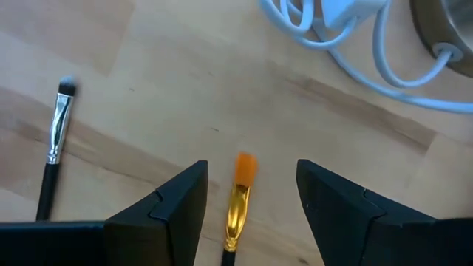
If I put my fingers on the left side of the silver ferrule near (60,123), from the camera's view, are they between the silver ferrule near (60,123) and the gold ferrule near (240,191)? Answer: No
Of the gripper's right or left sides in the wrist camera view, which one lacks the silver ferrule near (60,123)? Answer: Right
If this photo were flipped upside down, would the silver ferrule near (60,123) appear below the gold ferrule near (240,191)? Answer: Yes
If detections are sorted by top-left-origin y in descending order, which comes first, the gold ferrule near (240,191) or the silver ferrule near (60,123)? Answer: The gold ferrule
